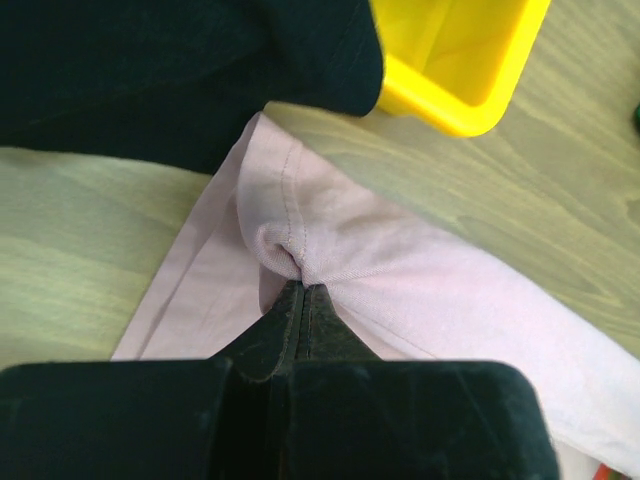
Find the depth of the pink cloth @ (400, 270).
[1] 4.9 cm
[2] 9.6 cm
[3] 18.9 cm
[4] 2.5 cm
=> 3
depth of the point at (324, 429)
[1] 0.3 cm
[2] 3.1 cm
[3] 0.7 cm
[4] 1.5 cm
=> 2
Range to the point at (321, 117)?
[1] 20.3 cm
[2] 28.8 cm
=> 1
Camera distance of the point at (362, 47)?
[1] 14.9 cm
[2] 9.8 cm
=> 2
How far apart, point to point, are the point at (513, 249) and the pink cloth @ (400, 270)?
[1] 18.9 cm
[2] 11.7 cm
[3] 30.6 cm
=> 2
what's the gap in depth from the point at (242, 249) to the point at (513, 249)
[1] 6.6 cm
[2] 2.3 cm
[3] 3.9 cm
=> 1
depth from camera for the point at (585, 253)
[1] 13.2 cm
[2] 28.7 cm
[3] 6.1 cm
=> 2
What is the depth value of the point at (288, 293)?
[1] 6.7 cm
[2] 1.9 cm
[3] 3.6 cm
[4] 12.6 cm
=> 4
